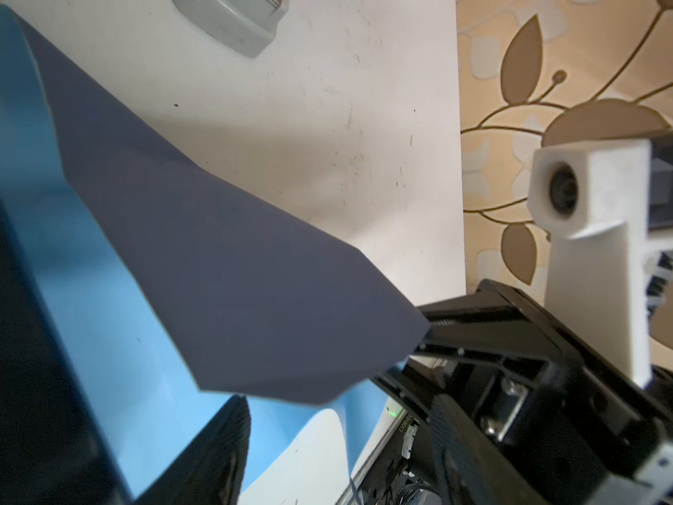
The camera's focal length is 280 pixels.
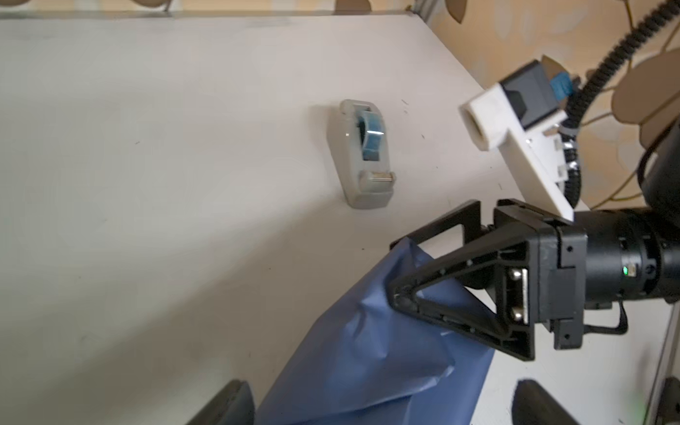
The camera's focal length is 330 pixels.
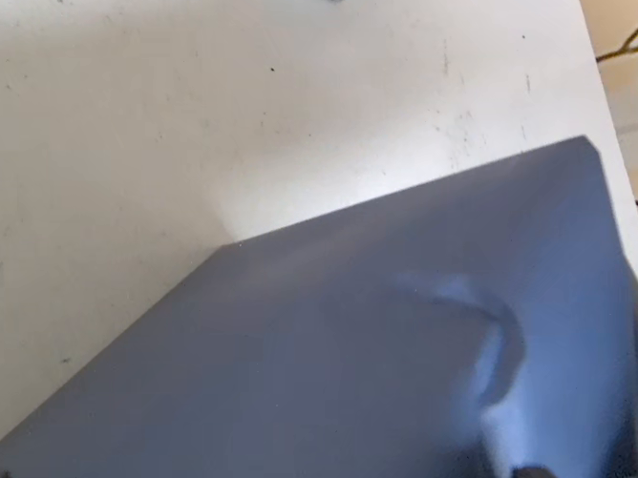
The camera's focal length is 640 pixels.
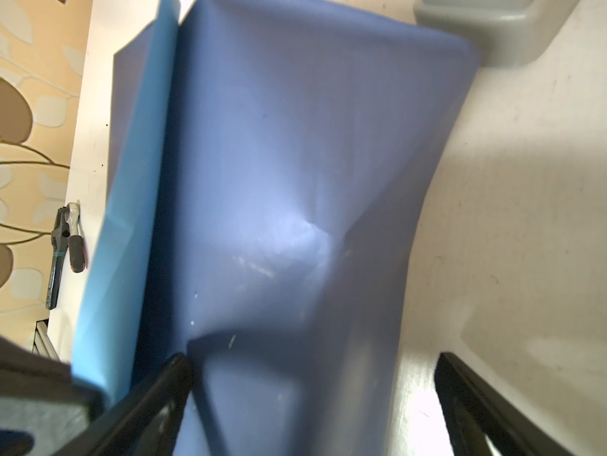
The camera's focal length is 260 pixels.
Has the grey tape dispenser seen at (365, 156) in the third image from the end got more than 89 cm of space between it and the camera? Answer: no
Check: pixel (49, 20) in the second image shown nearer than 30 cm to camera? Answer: no
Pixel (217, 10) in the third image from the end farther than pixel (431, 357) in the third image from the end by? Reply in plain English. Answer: Pixel (217, 10) in the third image from the end is more remote from the camera than pixel (431, 357) in the third image from the end by 32.6 cm.
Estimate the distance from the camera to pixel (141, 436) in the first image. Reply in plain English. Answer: Along the camera's viewing axis, pixel (141, 436) in the first image is 15.4 cm out.
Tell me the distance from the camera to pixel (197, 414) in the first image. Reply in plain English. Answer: Along the camera's viewing axis, pixel (197, 414) in the first image is 17.5 cm out.
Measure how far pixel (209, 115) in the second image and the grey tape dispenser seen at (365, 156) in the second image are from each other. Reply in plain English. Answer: A string stretched from pixel (209, 115) in the second image to the grey tape dispenser seen at (365, 156) in the second image would measure 17.3 cm.
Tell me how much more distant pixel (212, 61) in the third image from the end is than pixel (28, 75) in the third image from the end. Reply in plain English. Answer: Pixel (212, 61) in the third image from the end sits deeper in the scene than pixel (28, 75) in the third image from the end, by 8.0 cm.
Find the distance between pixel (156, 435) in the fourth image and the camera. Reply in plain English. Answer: The distance from the camera to pixel (156, 435) in the fourth image comes out to 8.6 cm.
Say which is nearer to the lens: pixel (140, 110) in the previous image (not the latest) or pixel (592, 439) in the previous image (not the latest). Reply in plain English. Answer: Looking at pixel (140, 110) in the previous image (not the latest) and pixel (592, 439) in the previous image (not the latest), the camera sits closer to pixel (592, 439) in the previous image (not the latest).
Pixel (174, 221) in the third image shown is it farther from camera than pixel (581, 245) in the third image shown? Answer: yes
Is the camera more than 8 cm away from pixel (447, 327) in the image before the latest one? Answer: yes
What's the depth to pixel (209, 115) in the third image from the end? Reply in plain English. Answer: Pixel (209, 115) in the third image from the end is at a depth of 37.5 cm.
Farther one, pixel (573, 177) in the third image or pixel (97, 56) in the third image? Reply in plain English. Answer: Seen from the camera, of pixel (573, 177) in the third image and pixel (97, 56) in the third image the further one is pixel (97, 56) in the third image.
